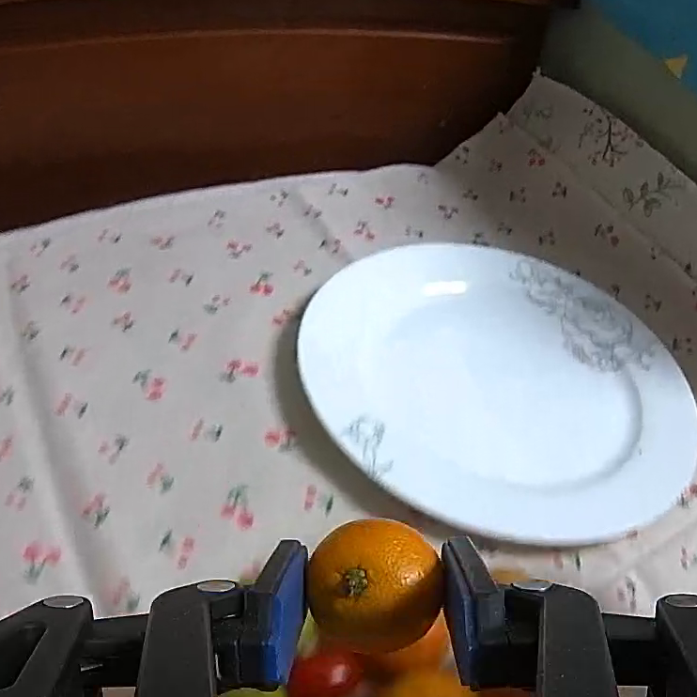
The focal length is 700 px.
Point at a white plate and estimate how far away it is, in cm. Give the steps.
Position in the image: (495, 390)
Edge pixels: (306, 305), (689, 483)
Size in the image = sqrt((689 - 306)^2 + (483 - 305)^2) = 422 px
Physical size: about 20.3 cm
Distance = focal length * physical size / size in the image = 700 * 20.3 / 422 = 33.7 cm
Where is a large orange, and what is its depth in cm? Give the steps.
Position in the image: (373, 583)
Edge pixels: (375, 519), (375, 658)
Size in the image = 658 - 519 = 139 px
Physical size: about 2.9 cm
Distance = focal length * physical size / size in the image = 700 * 2.9 / 139 = 14.6 cm
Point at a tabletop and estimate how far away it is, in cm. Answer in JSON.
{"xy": [2, 378], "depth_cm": 29.2}
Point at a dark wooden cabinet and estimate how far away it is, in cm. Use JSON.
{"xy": [190, 67], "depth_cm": 39.1}
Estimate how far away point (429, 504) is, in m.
0.270
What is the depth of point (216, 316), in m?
0.347
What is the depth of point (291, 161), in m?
0.469
